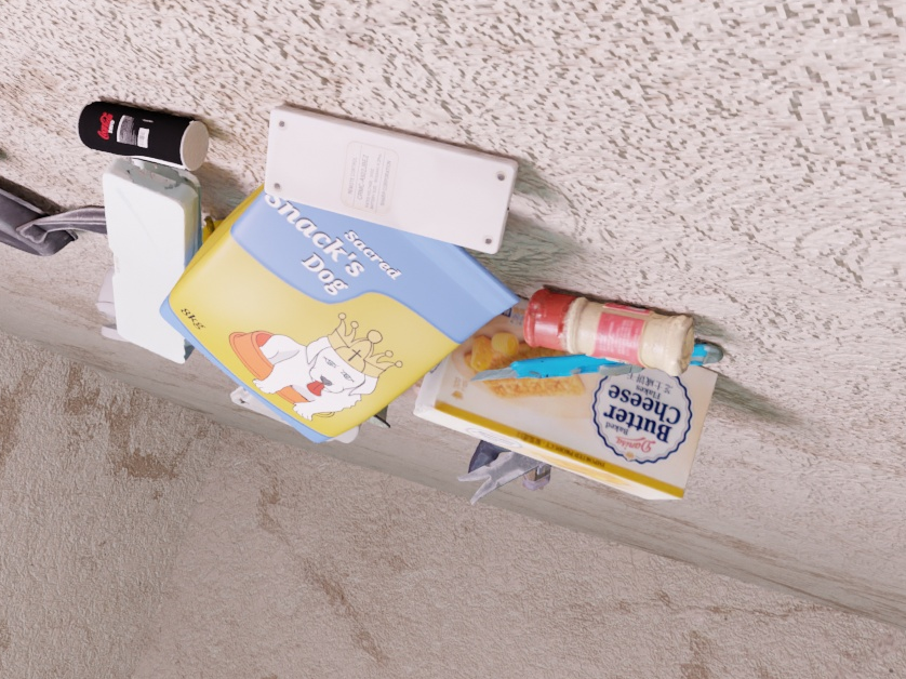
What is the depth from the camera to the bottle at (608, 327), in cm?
67.0
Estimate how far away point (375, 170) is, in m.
0.526
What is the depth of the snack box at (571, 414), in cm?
75.9
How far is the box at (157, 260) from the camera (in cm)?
75.0
